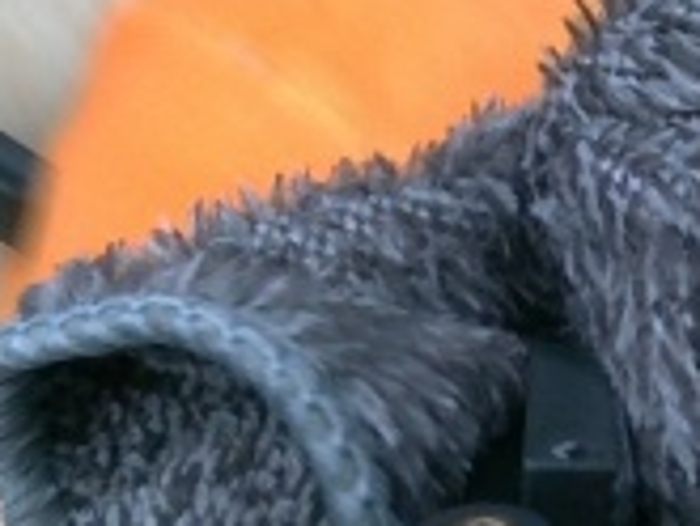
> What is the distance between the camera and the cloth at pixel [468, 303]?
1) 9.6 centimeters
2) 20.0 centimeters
1) 9.6 centimeters
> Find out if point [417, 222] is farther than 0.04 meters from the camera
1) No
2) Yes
2) Yes
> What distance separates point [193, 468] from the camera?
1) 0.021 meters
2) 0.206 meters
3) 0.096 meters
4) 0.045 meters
3) 0.096 meters
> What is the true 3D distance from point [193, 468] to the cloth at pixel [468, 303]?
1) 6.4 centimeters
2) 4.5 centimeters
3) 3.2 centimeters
3) 3.2 centimeters
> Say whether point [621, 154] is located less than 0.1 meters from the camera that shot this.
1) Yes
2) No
1) Yes
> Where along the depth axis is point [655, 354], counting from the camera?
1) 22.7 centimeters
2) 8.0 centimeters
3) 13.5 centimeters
2) 8.0 centimeters
